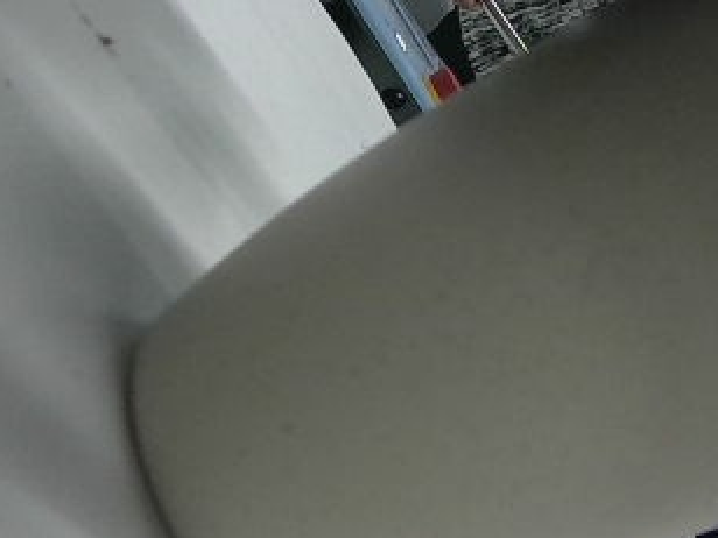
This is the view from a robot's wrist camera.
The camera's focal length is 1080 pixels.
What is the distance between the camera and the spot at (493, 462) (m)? About 0.120 meters.
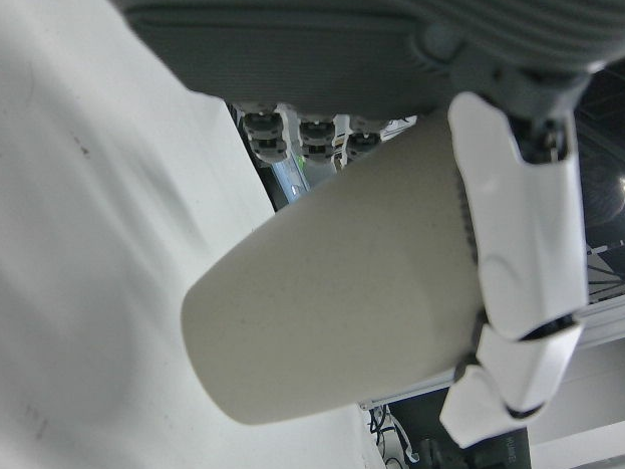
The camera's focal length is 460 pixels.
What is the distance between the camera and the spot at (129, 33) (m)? About 0.299 meters.
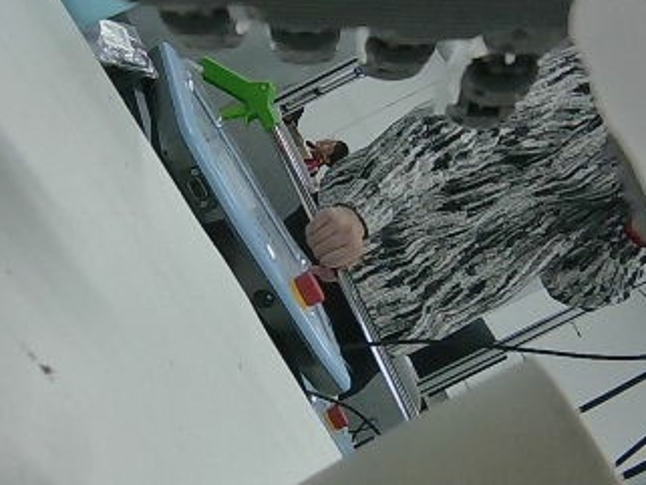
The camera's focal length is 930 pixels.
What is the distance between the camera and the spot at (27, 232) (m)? About 0.271 meters.
